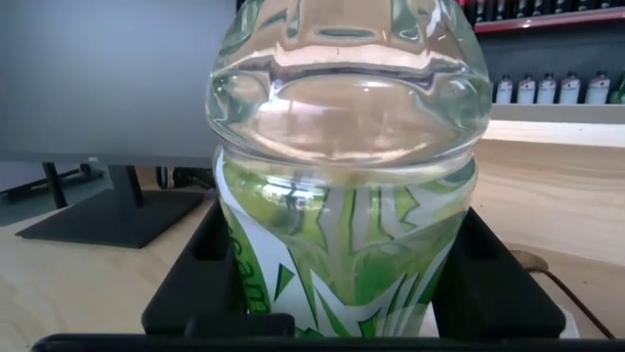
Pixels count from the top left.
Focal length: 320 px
Which sits further from the lens, pixel 37,331 or pixel 52,280? Use a full sentence.
=> From the camera's viewpoint, the farther of pixel 52,280 and pixel 37,331 is pixel 52,280.
depth of pixel 36,84
Use a full sentence.
=> Along the camera's viewing axis, pixel 36,84 is 50.3cm out.
Distance of pixel 140,143 relative to pixel 117,47? Use a full sentence.
=> Going straight from pixel 117,47 to pixel 140,143 covers 14.7cm.
From the camera, how far is pixel 117,47? Use a full sentence.
=> The depth of pixel 117,47 is 47.3cm.
